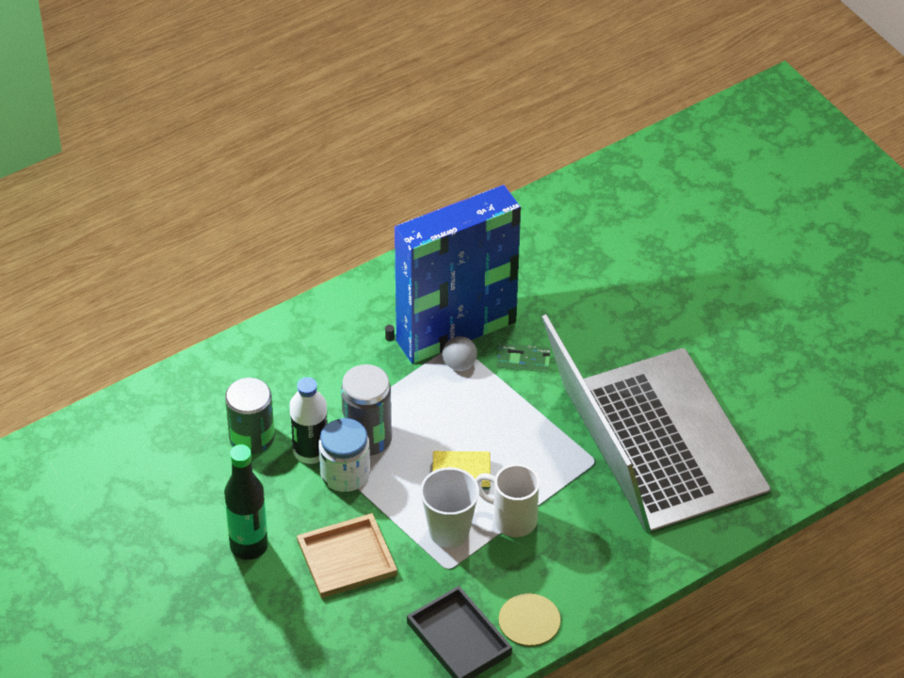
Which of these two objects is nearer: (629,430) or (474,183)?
(629,430)

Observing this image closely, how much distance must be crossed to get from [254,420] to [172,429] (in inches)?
6.79

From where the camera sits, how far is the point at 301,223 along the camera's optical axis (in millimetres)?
5410

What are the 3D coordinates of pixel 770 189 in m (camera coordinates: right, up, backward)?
(0.561, 0.263, -4.436)

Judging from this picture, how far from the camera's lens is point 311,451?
4004 millimetres

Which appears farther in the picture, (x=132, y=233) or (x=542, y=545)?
(x=132, y=233)

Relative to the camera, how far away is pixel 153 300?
5.263 metres

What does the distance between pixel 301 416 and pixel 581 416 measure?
467 millimetres

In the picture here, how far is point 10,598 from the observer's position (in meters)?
3.858

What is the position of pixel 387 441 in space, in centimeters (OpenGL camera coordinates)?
(-10.3, -16.3, -403.1)

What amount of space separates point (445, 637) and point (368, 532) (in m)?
0.231

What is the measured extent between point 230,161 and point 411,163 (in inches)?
15.62

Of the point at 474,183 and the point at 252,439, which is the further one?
the point at 474,183

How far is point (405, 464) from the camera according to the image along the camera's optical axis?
402.8 centimetres

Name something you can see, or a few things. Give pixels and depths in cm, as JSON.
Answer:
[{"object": "jar", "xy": [345, 455], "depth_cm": 391.9}, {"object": "tray", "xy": [347, 556], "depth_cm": 391.0}]

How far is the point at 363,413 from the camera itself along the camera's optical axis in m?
3.951

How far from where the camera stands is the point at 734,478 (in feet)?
13.132

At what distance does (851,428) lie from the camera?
4086 millimetres
